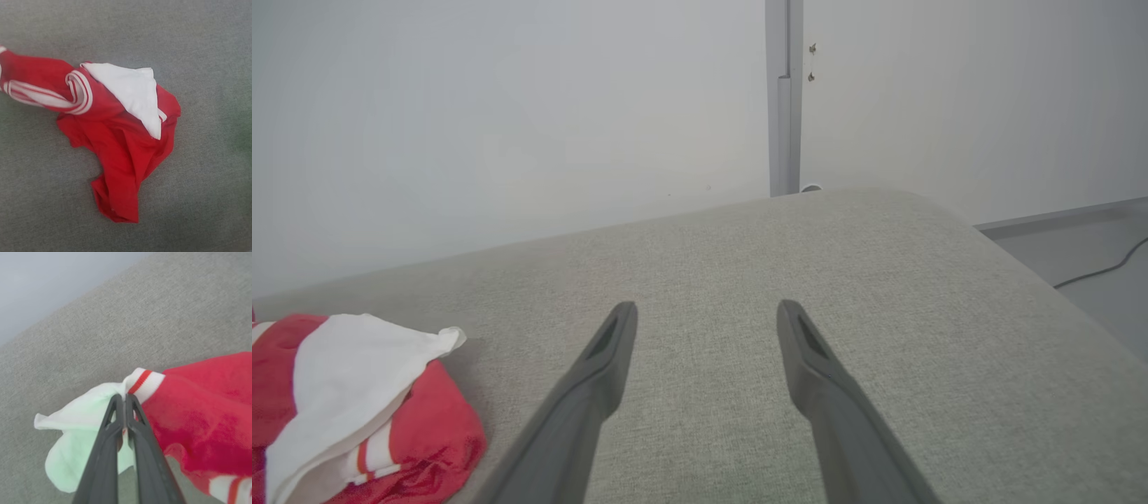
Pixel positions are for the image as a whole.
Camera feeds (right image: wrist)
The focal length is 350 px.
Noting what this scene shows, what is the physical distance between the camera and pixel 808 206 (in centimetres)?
37.5

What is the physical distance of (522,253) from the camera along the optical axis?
372 mm

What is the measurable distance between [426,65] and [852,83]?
0.61 metres

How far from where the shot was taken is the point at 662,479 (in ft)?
0.56

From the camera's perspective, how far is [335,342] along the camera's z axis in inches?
8.36

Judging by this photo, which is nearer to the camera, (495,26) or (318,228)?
(495,26)

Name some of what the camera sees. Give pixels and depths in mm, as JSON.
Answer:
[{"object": "pale wall", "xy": [532, 105], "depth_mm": 465}]

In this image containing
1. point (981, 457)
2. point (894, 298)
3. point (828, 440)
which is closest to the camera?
point (828, 440)

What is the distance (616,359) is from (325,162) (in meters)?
0.65

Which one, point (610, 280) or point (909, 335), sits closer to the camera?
point (909, 335)

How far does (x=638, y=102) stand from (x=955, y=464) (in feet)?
1.62

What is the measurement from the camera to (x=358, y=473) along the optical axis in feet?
0.54

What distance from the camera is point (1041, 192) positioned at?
28.69 inches

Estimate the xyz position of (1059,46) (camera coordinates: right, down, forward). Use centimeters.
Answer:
(62.8, -35.3, 56.0)

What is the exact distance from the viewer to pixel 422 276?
14.38 inches

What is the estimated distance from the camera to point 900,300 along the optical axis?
0.807 ft

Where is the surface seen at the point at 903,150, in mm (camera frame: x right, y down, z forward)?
(376, -182, 632)

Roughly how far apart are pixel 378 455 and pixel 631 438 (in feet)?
0.41
